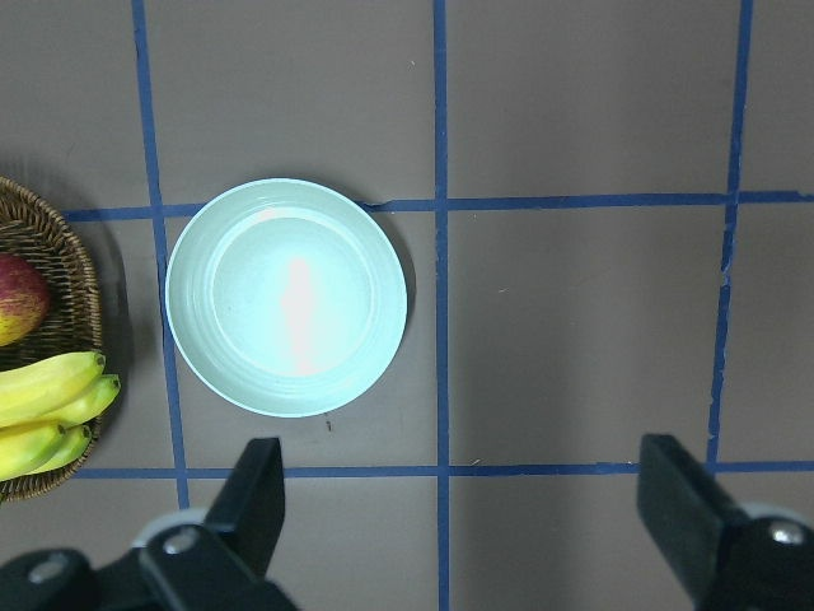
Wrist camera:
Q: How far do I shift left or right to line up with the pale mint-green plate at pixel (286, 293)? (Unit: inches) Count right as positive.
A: -5.1
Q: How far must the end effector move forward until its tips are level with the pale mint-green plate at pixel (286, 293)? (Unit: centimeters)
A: 34.2
